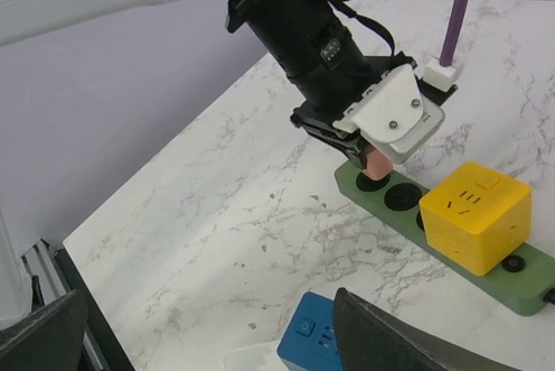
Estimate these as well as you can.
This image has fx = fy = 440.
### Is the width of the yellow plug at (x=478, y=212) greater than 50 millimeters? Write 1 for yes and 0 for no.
1

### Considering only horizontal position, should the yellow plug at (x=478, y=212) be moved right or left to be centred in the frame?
Left

